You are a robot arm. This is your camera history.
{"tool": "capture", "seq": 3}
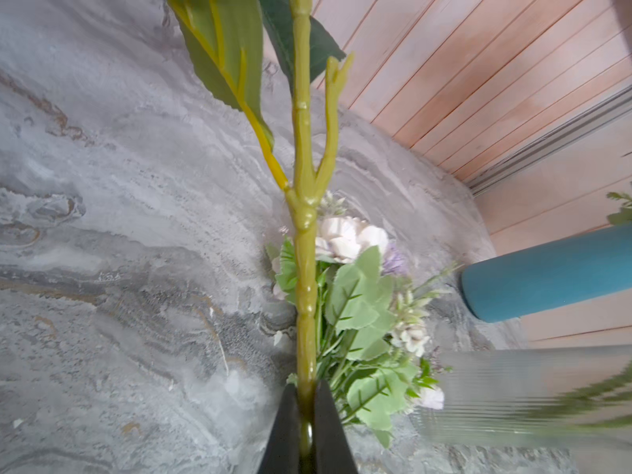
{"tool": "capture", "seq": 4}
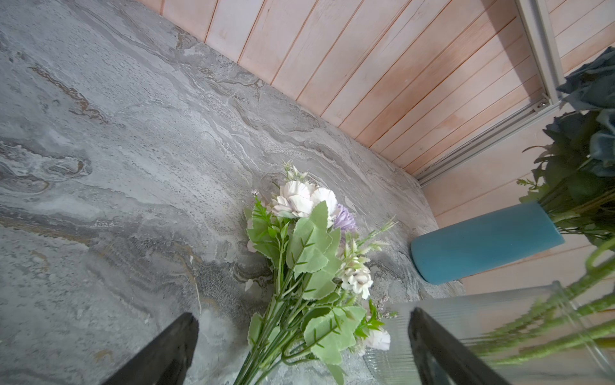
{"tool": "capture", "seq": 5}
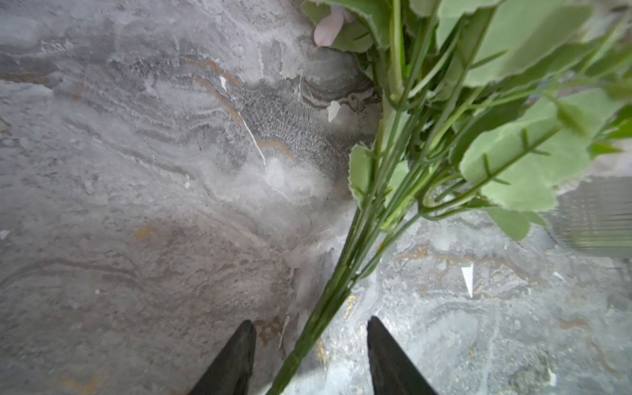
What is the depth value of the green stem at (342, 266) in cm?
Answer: I'd estimate 9.4 cm.
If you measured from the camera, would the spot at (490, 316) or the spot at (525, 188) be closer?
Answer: It looks like the spot at (525, 188) is nearer.
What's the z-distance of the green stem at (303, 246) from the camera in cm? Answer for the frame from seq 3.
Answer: 8.9 cm, roughly.
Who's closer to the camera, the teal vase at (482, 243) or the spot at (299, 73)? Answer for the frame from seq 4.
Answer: That would be the teal vase at (482, 243).
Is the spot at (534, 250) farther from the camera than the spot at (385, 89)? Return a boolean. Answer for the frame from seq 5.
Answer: true
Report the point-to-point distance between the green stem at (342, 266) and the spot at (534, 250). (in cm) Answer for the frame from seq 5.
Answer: 16.4 cm
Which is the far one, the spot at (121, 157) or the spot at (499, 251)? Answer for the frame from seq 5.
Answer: Looks like the spot at (499, 251).
